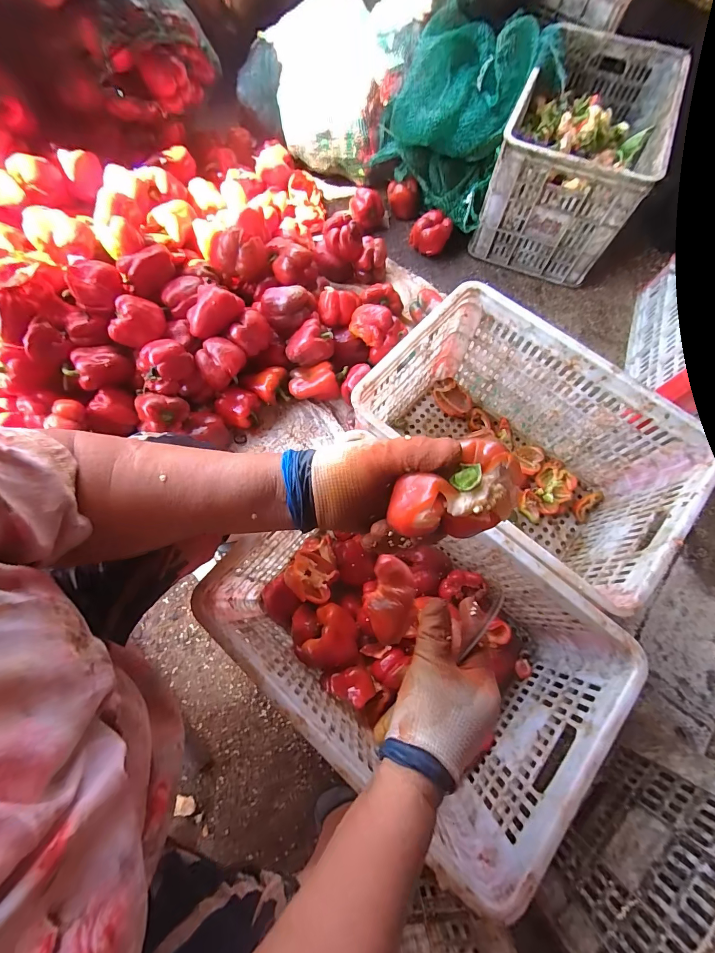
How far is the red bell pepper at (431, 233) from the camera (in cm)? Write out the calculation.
Edge pixels: (442, 212), (418, 253)
True span ~ 13.5 cm
Span in the image = sqrt((442 - 418)**2 + (253 - 212)**2) = 48 px
Focal length ~ 360 px
Distance from the camera = focal length * true span / span in the image = 360 * 13.5 / 48 = 101.2 cm
